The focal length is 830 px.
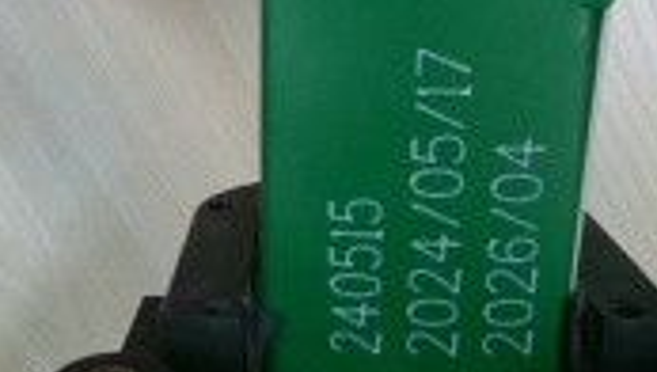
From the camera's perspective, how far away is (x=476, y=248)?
74 mm

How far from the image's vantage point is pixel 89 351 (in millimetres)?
384

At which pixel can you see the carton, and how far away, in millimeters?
[431, 241], 74 millimeters

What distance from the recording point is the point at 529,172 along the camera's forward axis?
73 millimetres

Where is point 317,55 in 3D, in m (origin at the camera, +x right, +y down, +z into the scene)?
(-0.001, -0.011, 0.070)

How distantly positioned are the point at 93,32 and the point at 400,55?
0.312 m

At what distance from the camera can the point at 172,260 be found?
0.380 meters

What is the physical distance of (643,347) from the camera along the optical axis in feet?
0.247

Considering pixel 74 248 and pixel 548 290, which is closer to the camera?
pixel 548 290

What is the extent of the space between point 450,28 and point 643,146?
1.171 feet

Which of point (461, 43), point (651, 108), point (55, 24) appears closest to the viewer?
point (461, 43)

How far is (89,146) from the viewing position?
366 millimetres

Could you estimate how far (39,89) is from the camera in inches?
14.14

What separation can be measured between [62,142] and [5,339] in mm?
97

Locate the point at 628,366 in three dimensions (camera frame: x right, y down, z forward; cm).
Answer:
(2.7, 1.7, 7.6)

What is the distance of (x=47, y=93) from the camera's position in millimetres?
360

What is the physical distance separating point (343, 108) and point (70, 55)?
1.026 feet

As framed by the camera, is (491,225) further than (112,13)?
No
